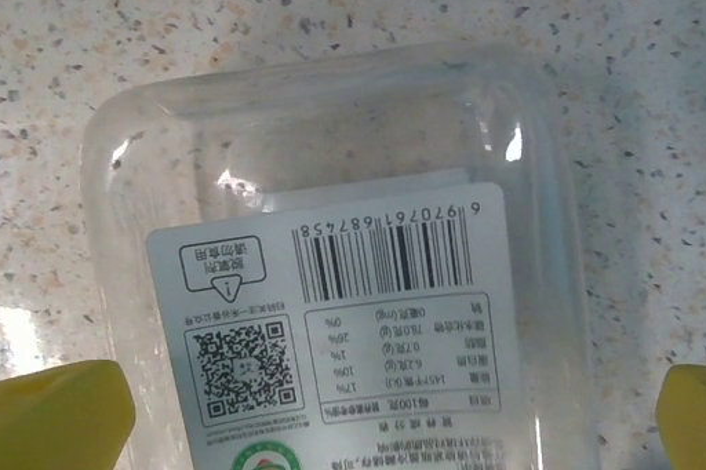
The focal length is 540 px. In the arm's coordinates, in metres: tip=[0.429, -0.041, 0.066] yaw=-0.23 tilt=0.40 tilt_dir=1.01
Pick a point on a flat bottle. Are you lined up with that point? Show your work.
Flat bottle: at (355, 319)
Where the gripper would land: (387, 381)
Error right in the image ≈ -0.006 m
Error up in the image ≈ 0.011 m
Image right, in the arm's axes = (cos(yaw), sin(yaw)) = (cos(-0.23), sin(-0.23)) = (0.974, -0.228)
Image up, in the arm's axes = (-sin(yaw), cos(yaw)) = (0.228, 0.974)
Move = error right * image right + error up * image up = -0.006 * (0.974, -0.228) + 0.011 * (0.228, 0.974) = (-0.003, 0.012) m
New position = tip + move = (0.429, -0.041) + (-0.003, 0.012) = (0.426, -0.029) m
Distance to move = sqrt((-0.003)^2 + 0.012^2) = 0.012 m
Lined up (within 0.02 m)? 0.012 < 0.02, so yes
